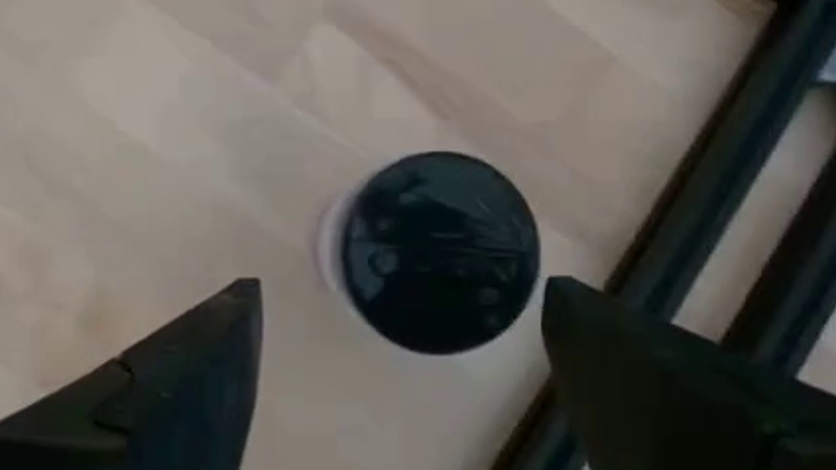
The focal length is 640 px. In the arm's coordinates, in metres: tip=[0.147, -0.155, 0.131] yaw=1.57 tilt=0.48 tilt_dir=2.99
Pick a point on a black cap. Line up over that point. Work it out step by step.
Black cap: at (439, 254)
Going straight down, the gripper lands at: (377, 295)
Error right in the picture ≈ 0.014 m
Error up in the picture ≈ 0.009 m
Picture right, in the arm's axes = (cos(yaw), sin(yaw)) = (cos(1.57), sin(1.57)) = (0.001, 1.000)
Picture up, in the arm's axes = (-sin(yaw), cos(yaw)) = (-1.000, 0.001)
Move = error right × picture right + error up × picture up = 0.014 × (0.001, 1.000) + 0.009 × (-1.000, 0.001) = (-0.009, 0.014) m
Goal = tip + move = (0.147, -0.155) + (-0.009, 0.014) = (0.138, -0.141) m
Length of the move = √((-0.009)² + 0.014²) = 0.017 m
Lined up before moving (within 0.02 m)? 0.017 < 0.02, so yes
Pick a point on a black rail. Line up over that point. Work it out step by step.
Black rail: at (730, 174)
Going straight down, the gripper lands at: (377, 295)
Error right in the picture ≈ 0.156 m
Error up in the picture ≈ 0.043 m
Picture right, in the arm's axes = (cos(yaw), sin(yaw)) = (cos(1.57), sin(1.57)) = (0.001, 1.000)
Picture up, in the arm's axes = (-sin(yaw), cos(yaw)) = (-1.000, 0.001)
Move = error right × picture right + error up × picture up = 0.156 × (0.001, 1.000) + 0.043 × (-1.000, 0.001) = (-0.043, 0.156) m
Goal = tip + move = (0.147, -0.155) + (-0.043, 0.156) = (0.104, 0.001) m
Length of the move = √((-0.043)² + 0.156²) = 0.162 m
Lined up before moving (within 0.02 m)? 0.162 ≥ 0.02, so no
